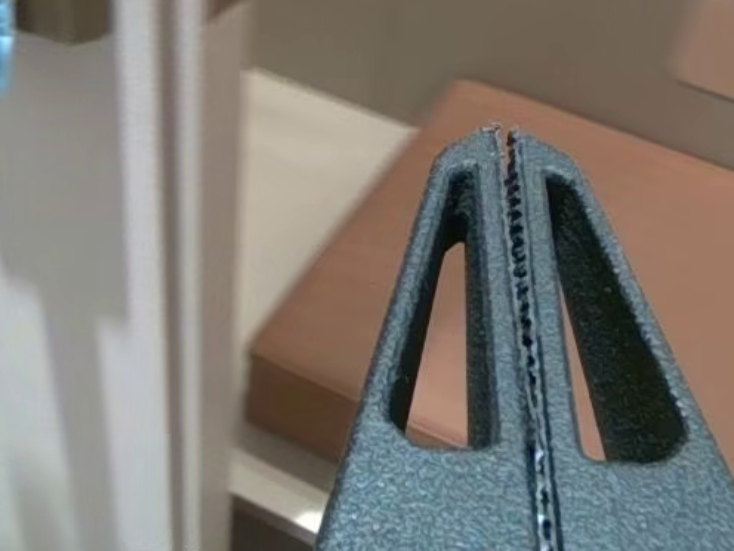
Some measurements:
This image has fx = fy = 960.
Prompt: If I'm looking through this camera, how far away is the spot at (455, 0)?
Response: ~91.3 centimetres.

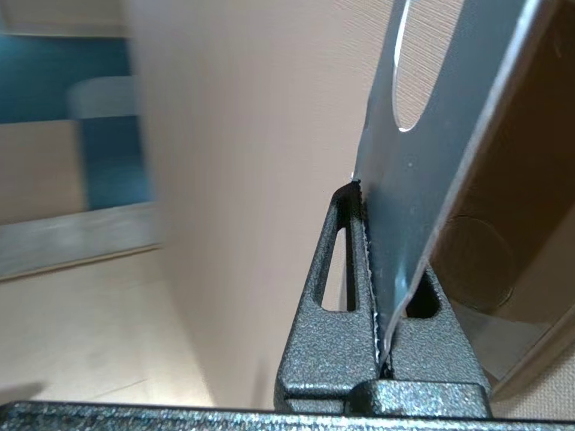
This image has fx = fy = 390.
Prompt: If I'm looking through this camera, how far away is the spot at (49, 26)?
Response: ~297.1 centimetres.

